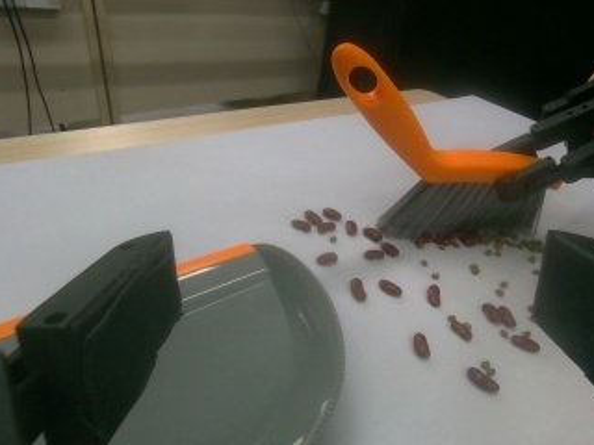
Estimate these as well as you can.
<question>Tell me how far into the scene the spot at pixel (x=398, y=347) sits, measured from the camera.
a) 226 mm
b) 1002 mm
c) 476 mm</question>
<answer>a</answer>
<question>Tell me how far into the scene the spot at pixel (x=455, y=177) sits, measured from the camera.
a) 99 mm
b) 139 mm
c) 194 mm
d) 272 mm</question>
<answer>d</answer>
<question>Tell me how far into the scene the spot at pixel (x=323, y=75) sits, measured from the camera.
a) 1637 mm
b) 2705 mm</question>
<answer>a</answer>
<question>Tell me how far into the scene the spot at pixel (x=43, y=343) sits, measured from the camera.
a) 29 mm
b) 60 mm</question>
<answer>b</answer>
